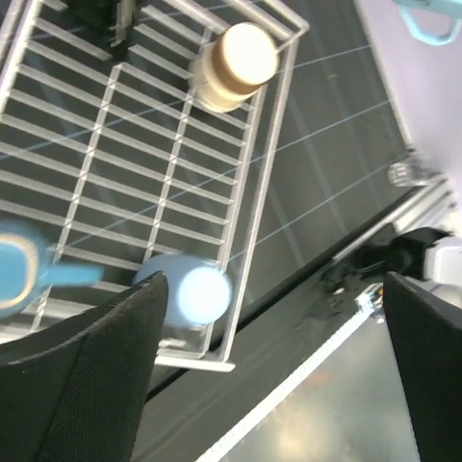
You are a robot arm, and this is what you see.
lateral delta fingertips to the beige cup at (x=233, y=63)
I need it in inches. 1.8 inches to the left.
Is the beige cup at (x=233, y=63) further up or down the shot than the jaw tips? Up.
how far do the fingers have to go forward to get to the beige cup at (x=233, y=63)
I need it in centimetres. 30.9 centimetres.
